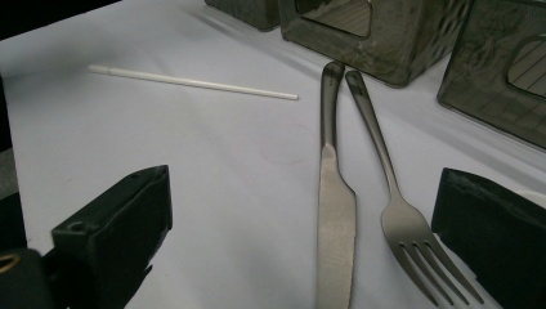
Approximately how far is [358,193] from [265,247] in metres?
0.06

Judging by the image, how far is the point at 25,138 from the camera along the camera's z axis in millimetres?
249

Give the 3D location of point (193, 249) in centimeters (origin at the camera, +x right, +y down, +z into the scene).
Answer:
(-4.4, 5.2, 15.5)

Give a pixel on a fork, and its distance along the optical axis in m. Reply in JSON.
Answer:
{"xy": [406, 225], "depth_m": 0.145}

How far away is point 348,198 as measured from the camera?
160mm

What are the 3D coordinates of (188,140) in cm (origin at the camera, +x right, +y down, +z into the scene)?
(-6.4, -1.0, 21.5)

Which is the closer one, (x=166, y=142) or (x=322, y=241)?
(x=322, y=241)

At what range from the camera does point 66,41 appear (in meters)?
0.39

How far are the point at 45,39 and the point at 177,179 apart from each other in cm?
38.3

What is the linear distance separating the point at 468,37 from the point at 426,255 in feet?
0.42

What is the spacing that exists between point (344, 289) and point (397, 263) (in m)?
0.03

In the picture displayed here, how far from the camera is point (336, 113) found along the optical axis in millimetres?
211

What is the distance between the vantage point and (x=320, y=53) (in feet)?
0.88

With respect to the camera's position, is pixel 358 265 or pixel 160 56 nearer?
pixel 358 265

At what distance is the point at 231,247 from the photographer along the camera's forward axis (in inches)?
5.98

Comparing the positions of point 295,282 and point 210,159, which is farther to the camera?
point 210,159

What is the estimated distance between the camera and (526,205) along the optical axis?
0.06 m

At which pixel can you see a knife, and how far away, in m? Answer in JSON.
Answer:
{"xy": [334, 213], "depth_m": 0.156}

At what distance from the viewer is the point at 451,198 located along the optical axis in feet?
0.25
